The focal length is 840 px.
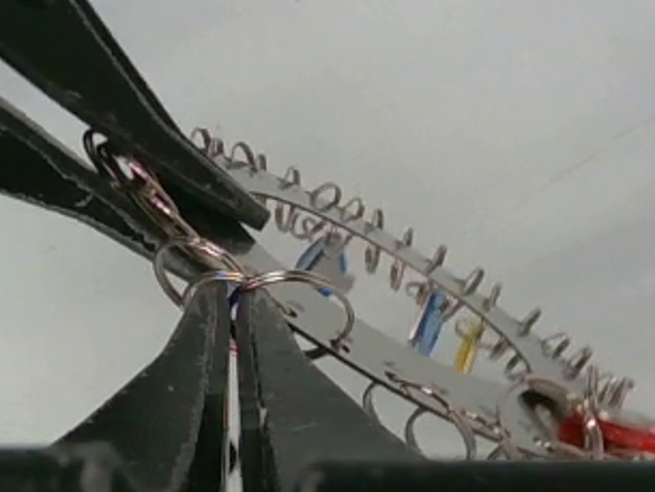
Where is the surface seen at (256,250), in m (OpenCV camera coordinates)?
(-0.017, 0.001, 0.193)

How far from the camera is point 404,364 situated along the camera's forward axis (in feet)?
0.632

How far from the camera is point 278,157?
1.648 ft

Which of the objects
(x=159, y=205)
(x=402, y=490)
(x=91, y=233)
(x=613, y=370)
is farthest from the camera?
(x=91, y=233)

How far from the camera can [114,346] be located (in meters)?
0.446

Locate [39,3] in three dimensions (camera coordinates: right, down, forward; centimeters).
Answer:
(-5.3, -4.4, 14.8)

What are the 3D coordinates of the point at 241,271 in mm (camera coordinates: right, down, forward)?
(-19, 5, 183)

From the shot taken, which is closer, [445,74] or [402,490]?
[402,490]

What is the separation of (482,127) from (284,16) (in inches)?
6.08

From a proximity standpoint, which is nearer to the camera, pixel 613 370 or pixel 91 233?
pixel 613 370

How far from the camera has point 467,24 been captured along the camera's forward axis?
547 millimetres

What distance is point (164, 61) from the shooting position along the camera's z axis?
54.3 centimetres

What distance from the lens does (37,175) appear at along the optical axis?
16.3 centimetres

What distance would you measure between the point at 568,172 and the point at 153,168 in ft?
1.174

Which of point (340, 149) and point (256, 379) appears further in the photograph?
point (340, 149)

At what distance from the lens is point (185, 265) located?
7.16 inches

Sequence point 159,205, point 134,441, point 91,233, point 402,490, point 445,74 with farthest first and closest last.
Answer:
point 445,74, point 91,233, point 159,205, point 134,441, point 402,490

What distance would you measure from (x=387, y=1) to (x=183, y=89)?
0.149 metres

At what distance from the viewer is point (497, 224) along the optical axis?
0.477 meters

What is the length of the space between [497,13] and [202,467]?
0.521 m

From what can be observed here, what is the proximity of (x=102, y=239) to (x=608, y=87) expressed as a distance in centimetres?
31.6

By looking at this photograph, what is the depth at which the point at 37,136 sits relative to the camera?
0.160 m

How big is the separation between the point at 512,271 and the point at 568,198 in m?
0.057
